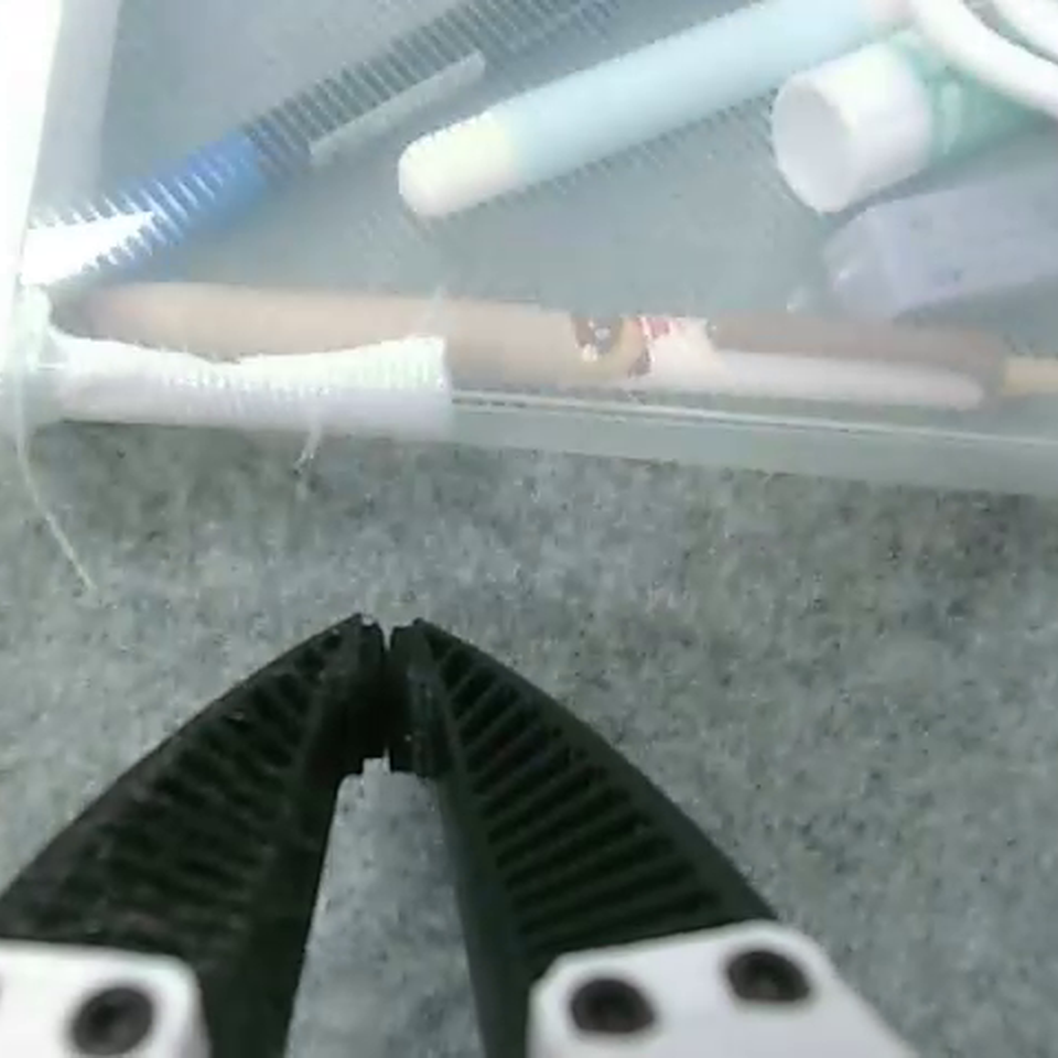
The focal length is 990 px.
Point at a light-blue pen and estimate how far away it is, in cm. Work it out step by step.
Position in the image: (737, 56)
Edge pixels: (635, 51), (667, 131)
Span in pixels = sqrt((667 - 635)^2 + (131 - 51)^2) = 86 px
Actual span ≈ 1.3 cm
Distance from the camera = focal length * actual span / span in pixels = 990 * 1.3 / 86 = 15.0 cm
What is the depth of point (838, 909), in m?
0.146
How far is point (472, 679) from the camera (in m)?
0.120
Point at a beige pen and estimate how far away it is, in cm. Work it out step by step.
Position in the image: (790, 358)
Edge pixels: (566, 385), (570, 315)
Span in pixels = sqrt((570 - 566)^2 + (385 - 315)^2) = 70 px
Actual span ≈ 1.1 cm
Distance from the camera = focal length * actual span / span in pixels = 990 * 1.1 / 70 = 15.6 cm
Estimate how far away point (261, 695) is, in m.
0.115
